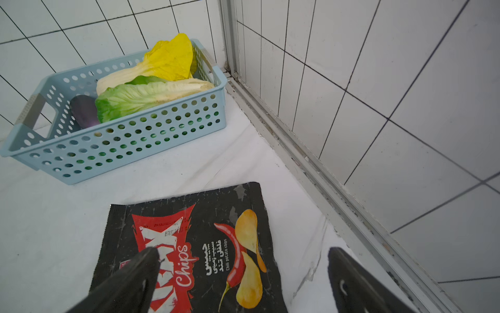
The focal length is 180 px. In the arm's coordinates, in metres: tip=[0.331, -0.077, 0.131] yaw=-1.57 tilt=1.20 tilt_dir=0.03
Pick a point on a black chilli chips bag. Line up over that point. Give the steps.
Black chilli chips bag: at (189, 244)
Where the gripper would land: (251, 286)
Error right in the image ≈ -0.069 m
Error up in the image ≈ 0.037 m
Image right, in the arm's axes = (cos(yaw), sin(yaw)) = (cos(-1.57), sin(-1.57)) = (0.001, -1.000)
Image up, in the arm's axes = (-sin(yaw), cos(yaw)) = (1.000, 0.001)
Move = error right × image right + error up × image up = -0.069 × (0.001, -1.000) + 0.037 × (1.000, 0.001) = (0.037, 0.069) m
New position = tip + move = (0.331, -0.077) + (0.037, 0.069) = (0.368, -0.008) m
Distance to move = √(0.037² + 0.069²) = 0.078 m
Lined up to begin with (within 0.02 m)? 0.078 ≥ 0.02, so no
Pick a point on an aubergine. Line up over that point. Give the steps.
Aubergine: at (84, 111)
Where the gripper would land: (251, 286)
Error right in the image ≈ -0.293 m
Error up in the image ≈ 0.238 m
Image right, in the arm's axes = (cos(yaw), sin(yaw)) = (cos(-1.57), sin(-1.57)) = (0.001, -1.000)
Image up, in the arm's axes = (-sin(yaw), cos(yaw)) = (1.000, 0.001)
Move = error right × image right + error up × image up = -0.293 × (0.001, -1.000) + 0.238 × (1.000, 0.001) = (0.238, 0.293) m
New position = tip + move = (0.331, -0.077) + (0.238, 0.293) = (0.569, 0.216) m
Distance to move = √(0.238² + 0.293²) = 0.377 m
Lined up to begin with (within 0.02 m)? 0.377 ≥ 0.02, so no
